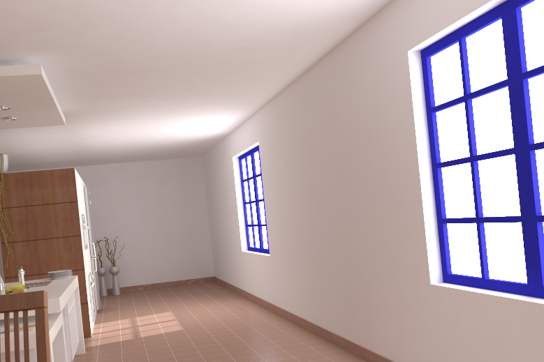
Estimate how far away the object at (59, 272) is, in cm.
620.5
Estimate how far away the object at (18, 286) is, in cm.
504.4
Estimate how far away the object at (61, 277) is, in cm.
620.6
